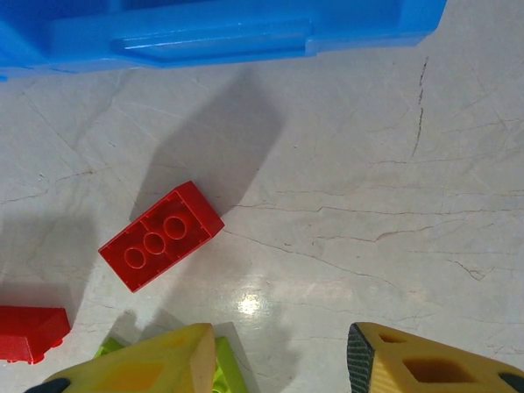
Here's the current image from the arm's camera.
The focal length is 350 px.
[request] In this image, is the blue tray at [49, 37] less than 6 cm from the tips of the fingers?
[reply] no
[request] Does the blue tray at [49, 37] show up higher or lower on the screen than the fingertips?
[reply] The blue tray at [49, 37] is higher in the photo.
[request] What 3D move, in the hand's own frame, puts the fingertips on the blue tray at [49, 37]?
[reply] It's 8.7 cm left, 7.5 cm up and 7.5 cm forward in the gripper's frame.
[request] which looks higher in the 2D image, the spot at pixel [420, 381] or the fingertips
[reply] In the 2D image, the fingertips appear higher than the spot at pixel [420, 381].
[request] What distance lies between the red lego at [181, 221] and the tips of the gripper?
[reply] 10.9 cm away.
